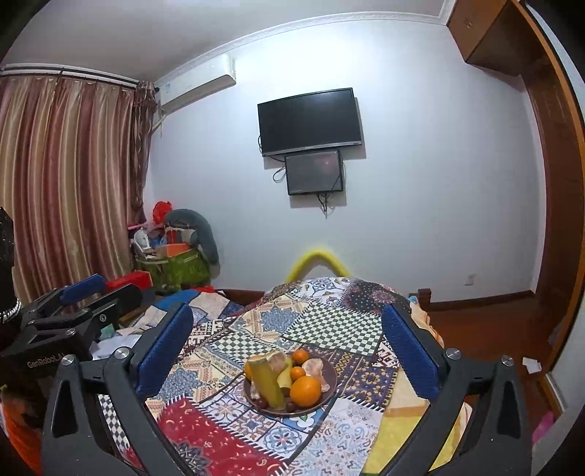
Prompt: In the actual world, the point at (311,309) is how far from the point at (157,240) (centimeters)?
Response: ~163.1 centimeters

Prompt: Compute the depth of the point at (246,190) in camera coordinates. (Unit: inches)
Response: Depth: 69.4 inches.

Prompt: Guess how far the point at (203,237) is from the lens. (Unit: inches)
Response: That's 72.2 inches.

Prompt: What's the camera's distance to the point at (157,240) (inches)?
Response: 70.2 inches or so.

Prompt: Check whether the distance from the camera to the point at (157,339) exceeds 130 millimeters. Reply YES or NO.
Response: NO

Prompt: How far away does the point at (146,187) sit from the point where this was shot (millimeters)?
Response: 2027 millimeters.

